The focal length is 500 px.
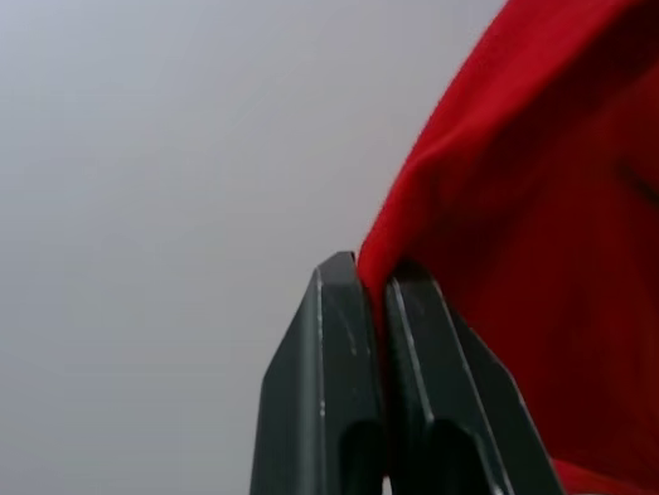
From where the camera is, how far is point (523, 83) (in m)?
0.077

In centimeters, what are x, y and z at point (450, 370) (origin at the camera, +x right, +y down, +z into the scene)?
(1.6, 1.6, 6.6)

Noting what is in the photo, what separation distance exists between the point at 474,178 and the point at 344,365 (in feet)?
0.141

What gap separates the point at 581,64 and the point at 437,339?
0.050m

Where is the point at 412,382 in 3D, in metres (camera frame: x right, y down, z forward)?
(0.011, 0.017, 0.065)

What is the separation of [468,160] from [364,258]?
0.023 metres

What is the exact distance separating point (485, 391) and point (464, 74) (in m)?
0.052

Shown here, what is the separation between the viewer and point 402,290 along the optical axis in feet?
0.251

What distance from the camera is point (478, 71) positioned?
0.083 metres

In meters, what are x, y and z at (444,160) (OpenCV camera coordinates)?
(0.017, -0.013, 0.075)

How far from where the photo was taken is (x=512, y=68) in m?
0.080

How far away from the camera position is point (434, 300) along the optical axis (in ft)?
0.246

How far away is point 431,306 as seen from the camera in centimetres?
7.4

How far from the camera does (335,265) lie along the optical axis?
8.9 cm

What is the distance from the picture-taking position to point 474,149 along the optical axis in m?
0.076

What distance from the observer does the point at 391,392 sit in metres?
0.072

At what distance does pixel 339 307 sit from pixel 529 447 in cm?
3.0
